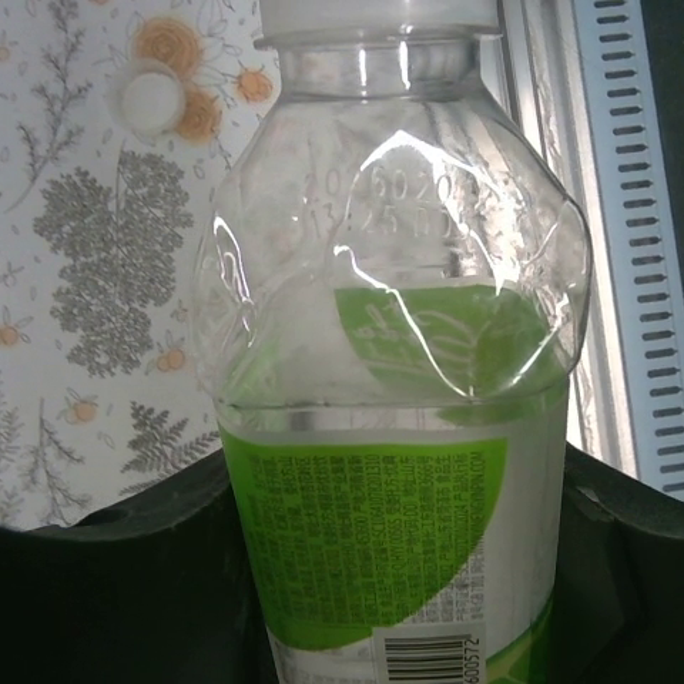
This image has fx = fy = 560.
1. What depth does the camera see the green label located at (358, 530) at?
approximately 7.5 cm
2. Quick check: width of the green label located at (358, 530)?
approximately 3.4 cm
